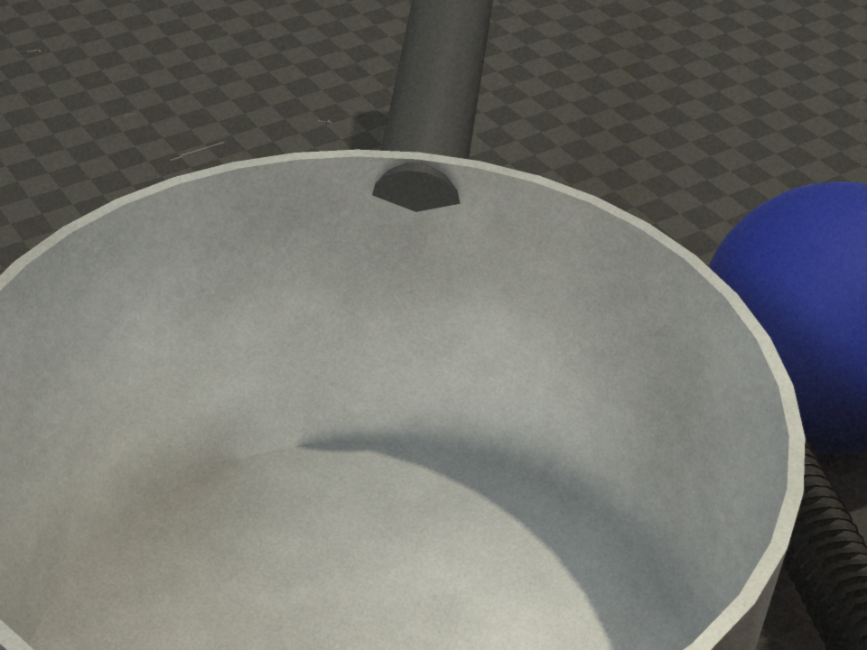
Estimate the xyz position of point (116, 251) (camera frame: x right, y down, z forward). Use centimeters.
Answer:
(-7.2, -1.7, 34.4)

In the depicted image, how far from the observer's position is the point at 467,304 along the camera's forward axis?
0.38 meters

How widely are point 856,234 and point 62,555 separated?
21.2 cm

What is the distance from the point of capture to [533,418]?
39.3cm

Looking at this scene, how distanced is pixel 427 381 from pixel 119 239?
3.76 inches

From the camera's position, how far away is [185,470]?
0.40 meters

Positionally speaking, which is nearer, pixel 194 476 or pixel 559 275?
pixel 559 275

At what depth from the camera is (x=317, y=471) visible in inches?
15.92

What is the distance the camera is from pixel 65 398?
35.0 centimetres

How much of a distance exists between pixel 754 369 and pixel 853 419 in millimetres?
82

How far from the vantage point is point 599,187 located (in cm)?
51.8

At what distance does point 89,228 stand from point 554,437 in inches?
5.19

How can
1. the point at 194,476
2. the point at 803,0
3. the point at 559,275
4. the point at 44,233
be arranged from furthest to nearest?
the point at 803,0 → the point at 44,233 → the point at 194,476 → the point at 559,275

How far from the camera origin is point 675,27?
0.61 meters

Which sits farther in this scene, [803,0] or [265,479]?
[803,0]

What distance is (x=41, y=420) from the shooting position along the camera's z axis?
0.34 m

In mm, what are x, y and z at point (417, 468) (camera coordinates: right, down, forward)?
(-4, 38, 407)

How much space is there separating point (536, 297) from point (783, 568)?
97 mm

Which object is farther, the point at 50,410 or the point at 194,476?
the point at 194,476

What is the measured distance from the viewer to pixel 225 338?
0.38 m

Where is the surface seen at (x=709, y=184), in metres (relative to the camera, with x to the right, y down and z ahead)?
(0.095, -0.048, 0.522)

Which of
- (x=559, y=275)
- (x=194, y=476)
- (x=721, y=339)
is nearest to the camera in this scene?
(x=721, y=339)

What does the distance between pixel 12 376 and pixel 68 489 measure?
0.05m
